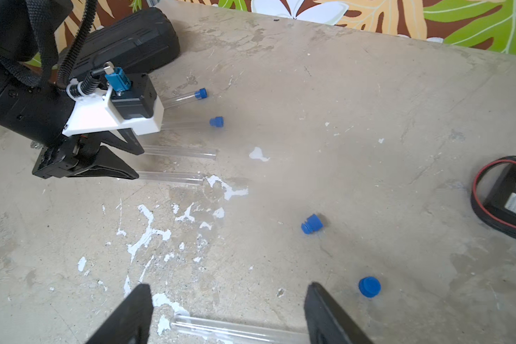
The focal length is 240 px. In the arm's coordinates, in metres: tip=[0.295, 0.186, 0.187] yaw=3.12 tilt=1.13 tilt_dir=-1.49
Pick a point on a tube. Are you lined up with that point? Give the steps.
Tube: pixel (224, 331)
Going straight down, the gripper lands at: (263, 333)
Gap right in the image ≈ -0.038 m
Gap up in the image ≈ 0.002 m
Image right, in the arm's axes = (cos(yaw), sin(yaw)) = (cos(3.12), sin(3.12)) = (-1.000, 0.022)
Image up, in the arm's axes = (-sin(yaw), cos(yaw)) = (-0.022, -1.000)
Move = gap right × image right + gap up × image up = -0.038 × (-1.000, 0.022) + 0.002 × (-0.022, -1.000) = (0.038, -0.003) m
Goal = tip + move = (0.295, 0.186) + (0.038, -0.003) = (0.333, 0.183) m
Distance to move = √(0.038² + (-0.003)²) = 0.038 m
Lined up (within 0.02 m)? 0.038 ≥ 0.02, so no
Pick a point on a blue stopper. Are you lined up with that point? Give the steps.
Blue stopper: pixel (370, 285)
Going straight down, the gripper lands at: (263, 333)
Gap right in the image ≈ 0.103 m
Gap up in the image ≈ 0.034 m
Image right, in the arm's axes = (cos(yaw), sin(yaw)) = (cos(3.12), sin(3.12)) = (-1.000, 0.022)
Image up, in the arm's axes = (-sin(yaw), cos(yaw)) = (-0.022, -1.000)
Move = gap right × image right + gap up × image up = 0.103 × (-1.000, 0.022) + 0.034 × (-0.022, -1.000) = (-0.104, -0.032) m
Goal = tip + move = (0.295, 0.186) + (-0.104, -0.032) = (0.191, 0.154) m
Distance to move = √((-0.104)² + (-0.032)²) = 0.109 m
Lined up (within 0.02 m)? 0.109 ≥ 0.02, so no
